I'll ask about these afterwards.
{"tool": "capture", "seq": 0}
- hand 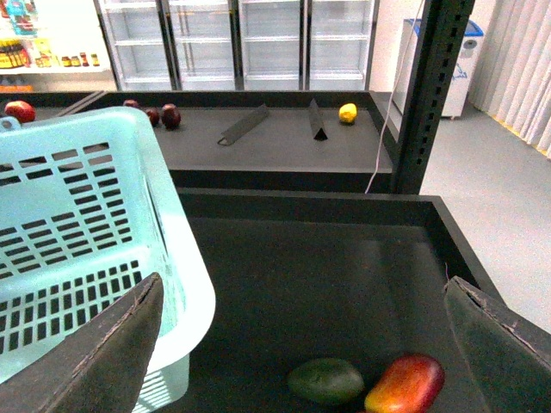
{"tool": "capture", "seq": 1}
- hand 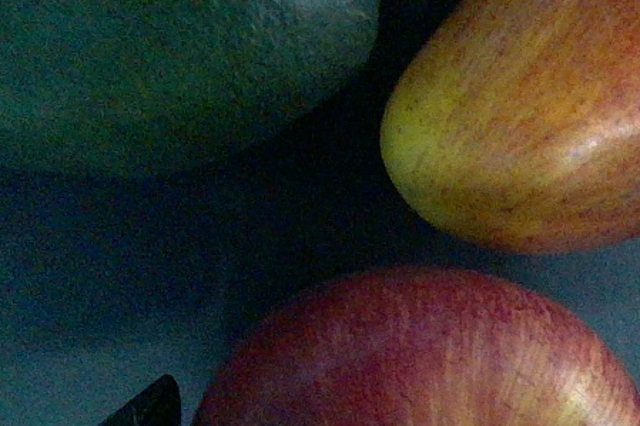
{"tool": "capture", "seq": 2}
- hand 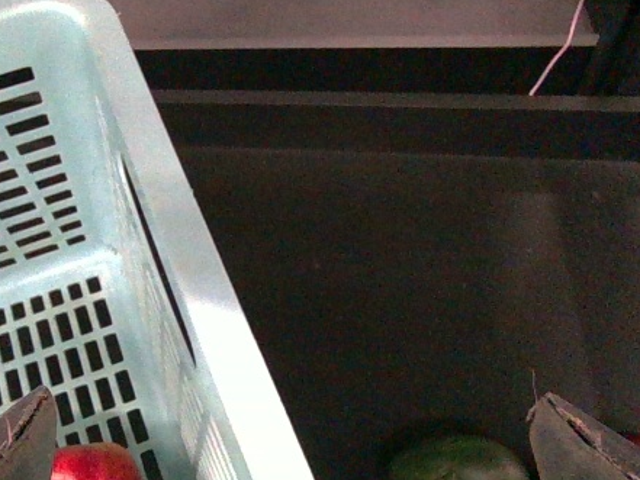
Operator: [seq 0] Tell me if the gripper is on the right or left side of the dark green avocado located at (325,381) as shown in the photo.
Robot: left
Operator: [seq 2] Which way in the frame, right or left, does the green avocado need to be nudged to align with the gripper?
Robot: left
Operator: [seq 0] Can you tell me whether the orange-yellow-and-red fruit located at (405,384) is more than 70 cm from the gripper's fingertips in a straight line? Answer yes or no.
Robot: no
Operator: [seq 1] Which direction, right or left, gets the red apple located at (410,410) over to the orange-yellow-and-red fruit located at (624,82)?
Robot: right
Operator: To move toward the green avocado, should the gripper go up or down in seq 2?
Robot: down
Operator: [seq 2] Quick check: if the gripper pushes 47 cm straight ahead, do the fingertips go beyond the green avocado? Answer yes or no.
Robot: yes
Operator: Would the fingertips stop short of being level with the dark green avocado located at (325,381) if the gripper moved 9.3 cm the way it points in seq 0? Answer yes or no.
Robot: yes
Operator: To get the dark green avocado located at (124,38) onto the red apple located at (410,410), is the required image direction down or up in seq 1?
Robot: down
